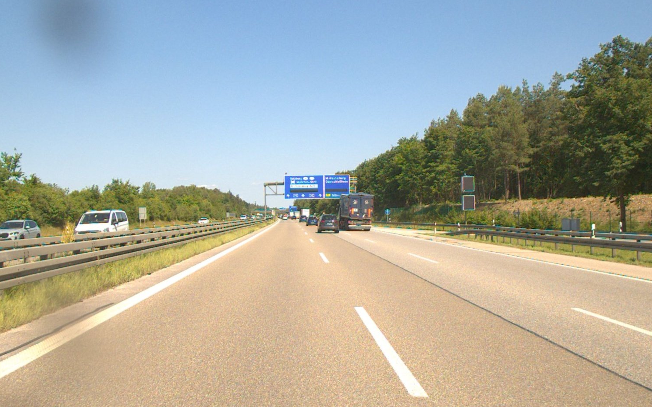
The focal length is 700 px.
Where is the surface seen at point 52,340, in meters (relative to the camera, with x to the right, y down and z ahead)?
(-3.29, 1.57, 8.41)

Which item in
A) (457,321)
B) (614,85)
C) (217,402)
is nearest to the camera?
(217,402)

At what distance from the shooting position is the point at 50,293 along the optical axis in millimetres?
11661

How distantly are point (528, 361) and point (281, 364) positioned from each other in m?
2.66

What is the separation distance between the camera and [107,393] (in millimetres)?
5961

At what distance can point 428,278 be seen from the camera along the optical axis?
17.0 m

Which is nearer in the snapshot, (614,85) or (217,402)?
(217,402)

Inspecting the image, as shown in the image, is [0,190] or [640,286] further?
[0,190]

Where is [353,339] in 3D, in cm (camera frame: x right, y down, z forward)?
(34, 163, 878)

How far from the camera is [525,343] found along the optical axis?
8.46 metres

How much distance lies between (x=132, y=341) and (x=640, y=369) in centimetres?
565

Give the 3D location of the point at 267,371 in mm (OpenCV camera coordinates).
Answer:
(-580, 1573, 6879)

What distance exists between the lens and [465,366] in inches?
281

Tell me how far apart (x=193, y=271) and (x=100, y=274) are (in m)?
4.35

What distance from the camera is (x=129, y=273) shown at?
52.8 ft

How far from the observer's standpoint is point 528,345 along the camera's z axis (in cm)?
832

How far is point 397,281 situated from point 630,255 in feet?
51.2

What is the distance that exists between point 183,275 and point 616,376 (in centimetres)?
1240

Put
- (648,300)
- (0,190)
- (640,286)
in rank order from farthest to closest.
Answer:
(0,190) → (640,286) → (648,300)

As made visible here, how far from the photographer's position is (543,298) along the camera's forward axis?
13.1m

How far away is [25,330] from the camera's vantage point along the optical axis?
9106 millimetres

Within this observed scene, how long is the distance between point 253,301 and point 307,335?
3.48 metres

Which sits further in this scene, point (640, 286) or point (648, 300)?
point (640, 286)
